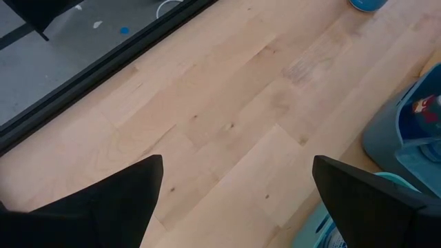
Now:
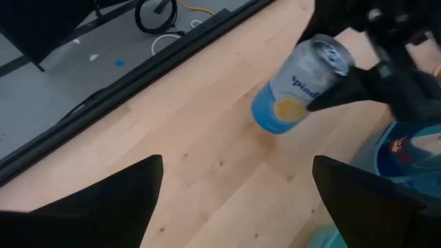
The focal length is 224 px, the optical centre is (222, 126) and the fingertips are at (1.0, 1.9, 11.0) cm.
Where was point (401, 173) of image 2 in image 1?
[424, 134]
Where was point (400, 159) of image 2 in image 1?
[423, 119]
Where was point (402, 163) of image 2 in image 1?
[425, 124]
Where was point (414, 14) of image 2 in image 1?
out of view
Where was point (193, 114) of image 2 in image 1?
[202, 75]
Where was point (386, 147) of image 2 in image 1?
[408, 108]
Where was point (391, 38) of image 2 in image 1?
out of view
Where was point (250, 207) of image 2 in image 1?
[261, 168]
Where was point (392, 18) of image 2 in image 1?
out of view
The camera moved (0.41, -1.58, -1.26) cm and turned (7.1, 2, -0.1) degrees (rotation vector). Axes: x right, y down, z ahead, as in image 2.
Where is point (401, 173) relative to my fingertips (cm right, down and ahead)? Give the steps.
In image 1: (424, 134)
Lens distortion: small
Without the rotation = (424, 134) rotated by (-7.1, -2, 0.1) degrees = (413, 162)
Disparity in x = 413 - 401 = 12 px
Pixels from centre = 413 - 222 = 191 px
Depth = (focal length * move right - pixels from centre * move ahead) / disparity = (224 * 0.41 - 191 * (-1.26)) / 12 = (91.84 - (-240.66)) / 12 = 332.5 / 12 = 27.7 cm
Right of the camera ≈ 22.5 cm
Down from the camera ≈ 5.9 cm
Offset = (right, down, depth) - fingertips = (22.5, 5.9, 27.7) - (1.0, 1.9, 11.0) = (21.5, 4.0, 16.7) cm
Between the fingers? no
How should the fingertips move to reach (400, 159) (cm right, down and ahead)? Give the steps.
In image 1: (423, 119)
Lens distortion: small
Without the rotation = (423, 119) rotated by (-7.1, -2, 0.1) degrees = (410, 147)
Disparity in y = 147 - 159 = -12 px
Pixels from centre = 147 - 126 = 21 px
Depth = (focal length * move down - pixels from centre * move ahead) / disparity = (224 * (-1.58) - 21 * (-1.26)) / (-12) = (-353.92 - (-26.46)) / (-12) = -327.46 / (-12) = 27.3 cm
Right of the camera ≈ 22.0 cm
Down from the camera ≈ 4.1 cm
Offset = (right, down, depth) - fingertips = (22.0, 4.1, 27.3) - (1.0, 1.9, 11.0) = (21.0, 2.2, 16.3) cm
Between the fingers? no
